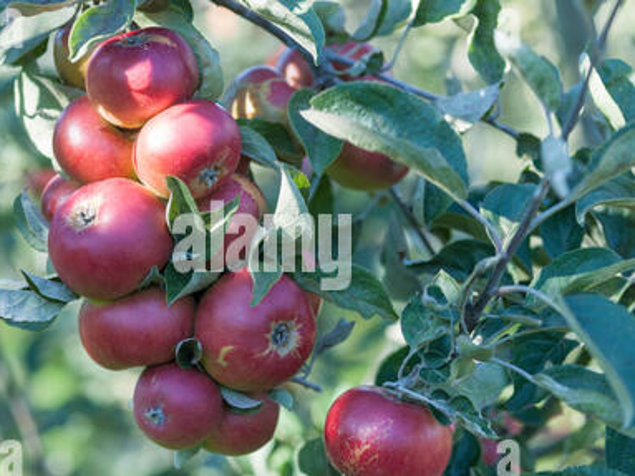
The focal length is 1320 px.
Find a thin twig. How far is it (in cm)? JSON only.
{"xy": [412, 221], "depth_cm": 94.9}
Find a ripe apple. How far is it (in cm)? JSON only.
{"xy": [387, 442], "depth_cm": 73.1}
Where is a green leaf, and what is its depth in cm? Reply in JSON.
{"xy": [393, 130], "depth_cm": 68.5}
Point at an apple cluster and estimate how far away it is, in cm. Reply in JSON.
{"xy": [138, 242], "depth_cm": 72.0}
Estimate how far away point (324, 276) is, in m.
0.759
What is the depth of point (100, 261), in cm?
71.7
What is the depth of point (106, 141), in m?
0.753
